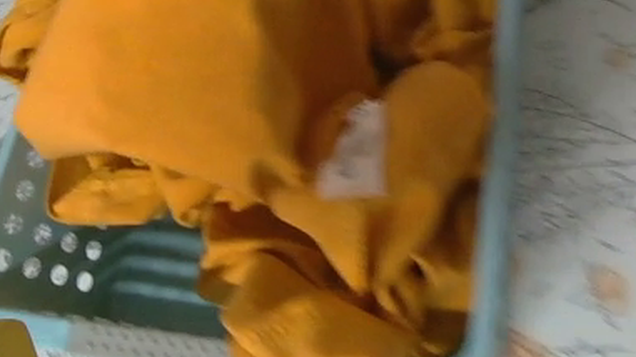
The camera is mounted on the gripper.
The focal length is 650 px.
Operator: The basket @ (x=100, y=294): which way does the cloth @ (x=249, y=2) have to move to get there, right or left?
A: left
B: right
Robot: A
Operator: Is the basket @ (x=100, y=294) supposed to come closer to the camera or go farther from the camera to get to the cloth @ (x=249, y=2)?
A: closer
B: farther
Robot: A
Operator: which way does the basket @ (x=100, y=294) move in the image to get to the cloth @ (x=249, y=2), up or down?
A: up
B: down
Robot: A
